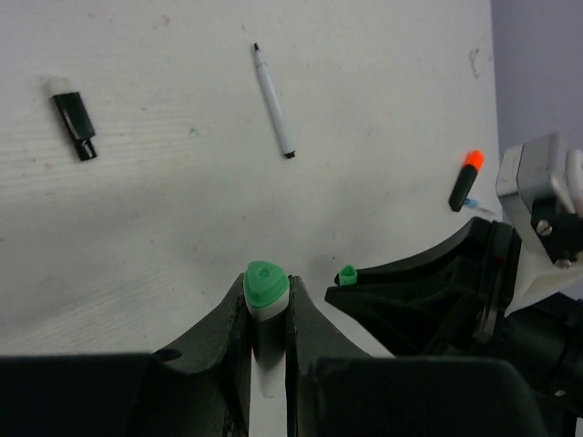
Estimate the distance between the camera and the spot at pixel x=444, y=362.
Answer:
Roughly 34 mm.
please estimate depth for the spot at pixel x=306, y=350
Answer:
74 mm, roughly.
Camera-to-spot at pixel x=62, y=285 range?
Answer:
Depth: 184 mm.
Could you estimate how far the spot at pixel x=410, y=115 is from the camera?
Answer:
That's 415 mm.
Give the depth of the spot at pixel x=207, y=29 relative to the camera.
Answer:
Around 236 mm.
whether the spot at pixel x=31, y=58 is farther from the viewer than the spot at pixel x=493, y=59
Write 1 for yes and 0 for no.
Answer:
0
